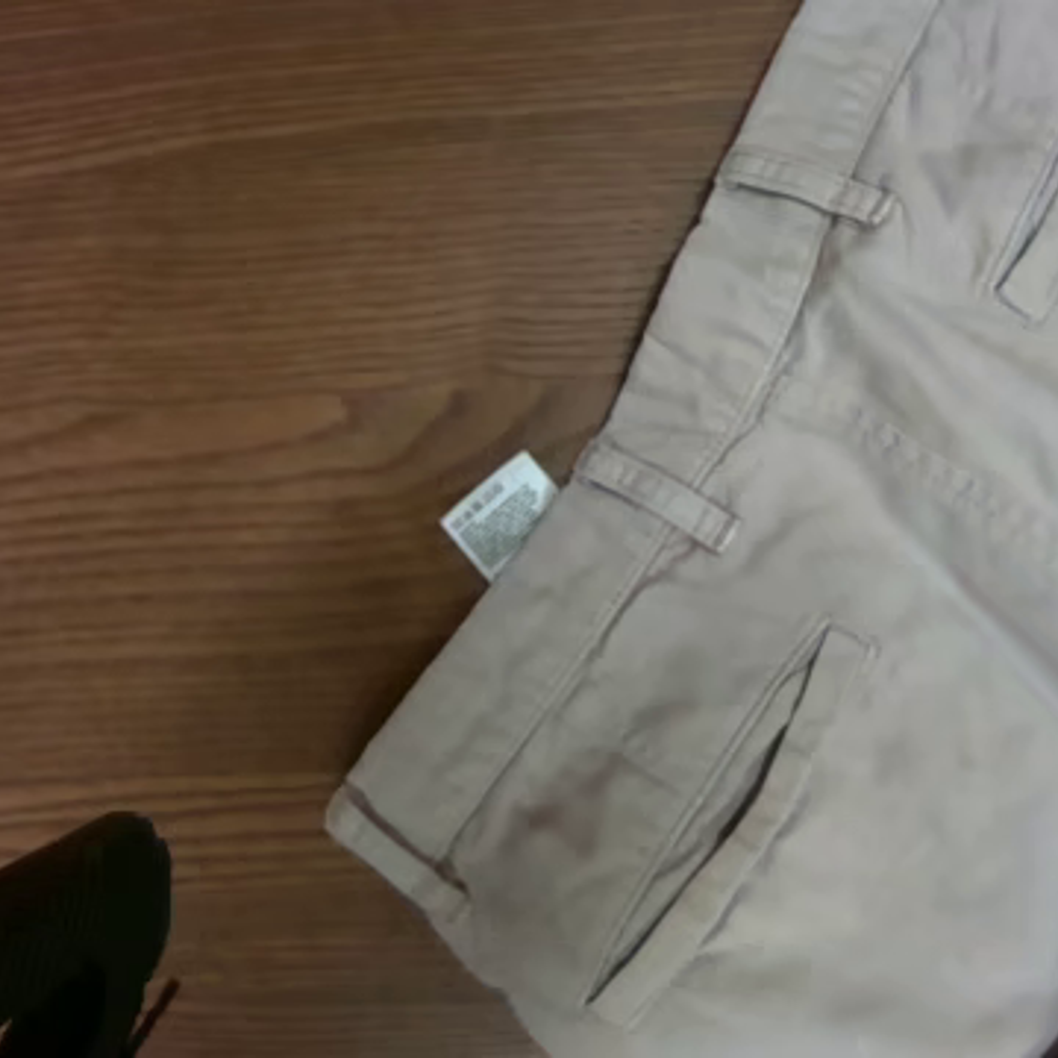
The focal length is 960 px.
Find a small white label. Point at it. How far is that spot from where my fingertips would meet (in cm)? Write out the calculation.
Where the fingertips would meet: at (616, 869), depth ≈ 9.5 cm
Small white label: at (489, 524), depth ≈ 31.4 cm
Forward = object depth − fingertip depth = 31.4 − 9.5 = 21.9 cm
Right of the fingertips ≈ -4.4 cm
Down from the fingertips ≈ -3.6 cm
Distance = √(forward² + right² + down²) = √(21.9² + (-4.4)² + (-3.6)²) = 22.6 cm
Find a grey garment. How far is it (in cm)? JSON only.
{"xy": [1044, 548], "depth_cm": 31.3}
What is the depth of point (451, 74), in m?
0.316
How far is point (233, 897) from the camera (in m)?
0.312
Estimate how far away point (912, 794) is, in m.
0.312
